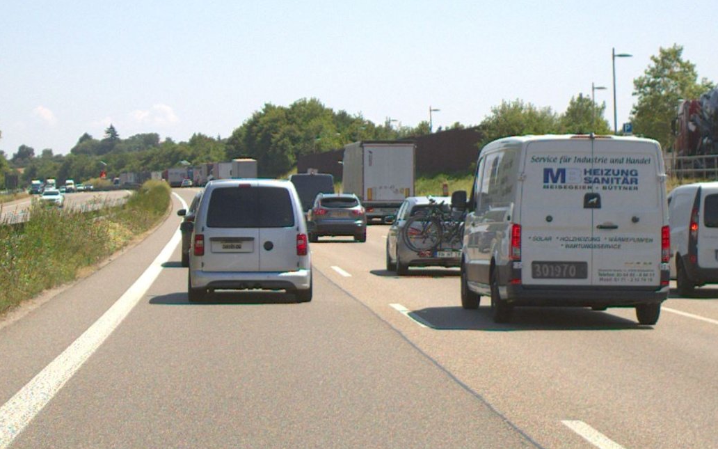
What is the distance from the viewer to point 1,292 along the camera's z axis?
28449 mm

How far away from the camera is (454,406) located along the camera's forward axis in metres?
17.7

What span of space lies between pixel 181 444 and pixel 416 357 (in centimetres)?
818

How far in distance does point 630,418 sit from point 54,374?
212 inches

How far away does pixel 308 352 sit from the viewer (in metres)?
23.4

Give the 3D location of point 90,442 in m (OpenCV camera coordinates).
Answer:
(-1.67, 1.35, 14.81)

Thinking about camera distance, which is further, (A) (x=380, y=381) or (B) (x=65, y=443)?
(A) (x=380, y=381)

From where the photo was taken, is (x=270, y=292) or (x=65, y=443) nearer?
(x=65, y=443)

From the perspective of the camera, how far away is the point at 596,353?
78.5 ft

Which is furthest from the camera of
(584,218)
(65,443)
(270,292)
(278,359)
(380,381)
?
(270,292)

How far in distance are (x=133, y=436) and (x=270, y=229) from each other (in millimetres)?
17497

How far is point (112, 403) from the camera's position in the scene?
1762cm

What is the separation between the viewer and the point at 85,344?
2416cm

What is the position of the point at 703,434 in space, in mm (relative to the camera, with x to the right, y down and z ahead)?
(2269, 1379, 15833)

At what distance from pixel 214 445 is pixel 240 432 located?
0.74 m

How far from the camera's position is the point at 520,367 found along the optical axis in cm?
2158

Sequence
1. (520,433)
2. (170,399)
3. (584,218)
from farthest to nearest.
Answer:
(584,218) > (170,399) > (520,433)

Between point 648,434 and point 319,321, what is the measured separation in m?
13.2

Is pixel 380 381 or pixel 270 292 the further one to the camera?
pixel 270 292

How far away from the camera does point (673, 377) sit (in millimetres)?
20804

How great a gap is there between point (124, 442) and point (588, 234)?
13.1 metres

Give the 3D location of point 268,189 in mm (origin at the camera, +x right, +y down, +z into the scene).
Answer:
(-1234, -476, 32772)

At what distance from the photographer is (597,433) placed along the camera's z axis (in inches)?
624
